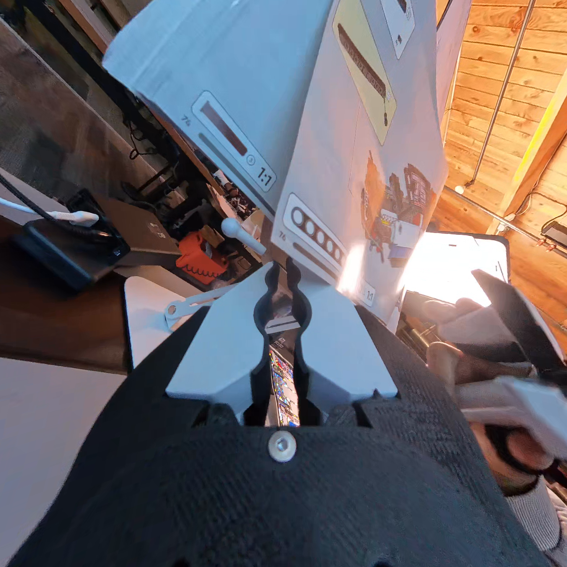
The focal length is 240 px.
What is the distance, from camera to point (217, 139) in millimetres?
92

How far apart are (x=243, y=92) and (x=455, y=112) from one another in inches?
156.68

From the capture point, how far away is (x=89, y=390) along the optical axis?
16.0cm

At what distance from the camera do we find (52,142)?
1607 millimetres

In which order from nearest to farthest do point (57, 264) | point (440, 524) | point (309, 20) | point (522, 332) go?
1. point (440, 524)
2. point (309, 20)
3. point (522, 332)
4. point (57, 264)

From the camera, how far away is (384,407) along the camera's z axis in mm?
61

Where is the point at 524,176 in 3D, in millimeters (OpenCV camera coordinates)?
(2363, -1051, 2329)

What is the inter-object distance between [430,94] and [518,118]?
3398 millimetres

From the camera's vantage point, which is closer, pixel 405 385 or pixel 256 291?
pixel 405 385

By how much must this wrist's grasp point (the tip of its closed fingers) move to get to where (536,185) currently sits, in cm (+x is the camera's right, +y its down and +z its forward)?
(270.8, -103.9, 239.1)

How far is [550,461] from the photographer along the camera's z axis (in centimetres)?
15.9

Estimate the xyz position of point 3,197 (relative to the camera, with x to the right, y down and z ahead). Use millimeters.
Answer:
(-227, -70, 193)

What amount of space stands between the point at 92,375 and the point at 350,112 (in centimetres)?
23.0

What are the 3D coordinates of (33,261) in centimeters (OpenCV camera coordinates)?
(-19.1, -1.7, 18.2)

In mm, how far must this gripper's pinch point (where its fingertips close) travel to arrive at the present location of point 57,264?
176

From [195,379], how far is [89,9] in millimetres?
1879

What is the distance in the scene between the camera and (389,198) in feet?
0.54

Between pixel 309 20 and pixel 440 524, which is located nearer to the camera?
pixel 440 524

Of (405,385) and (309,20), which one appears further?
(309,20)

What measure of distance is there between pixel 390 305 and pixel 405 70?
0.536 ft

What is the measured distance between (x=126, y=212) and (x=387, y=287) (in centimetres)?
26.4

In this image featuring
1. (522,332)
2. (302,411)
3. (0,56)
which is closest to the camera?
(522,332)

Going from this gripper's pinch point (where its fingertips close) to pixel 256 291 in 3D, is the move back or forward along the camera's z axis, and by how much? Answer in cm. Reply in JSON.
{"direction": "back", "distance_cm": 4.8}

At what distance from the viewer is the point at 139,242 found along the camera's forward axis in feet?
0.77

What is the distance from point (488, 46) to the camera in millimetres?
2200

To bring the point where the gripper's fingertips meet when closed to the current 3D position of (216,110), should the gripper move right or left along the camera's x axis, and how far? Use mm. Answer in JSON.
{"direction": "left", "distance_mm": 25}

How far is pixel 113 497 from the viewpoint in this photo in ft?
0.14
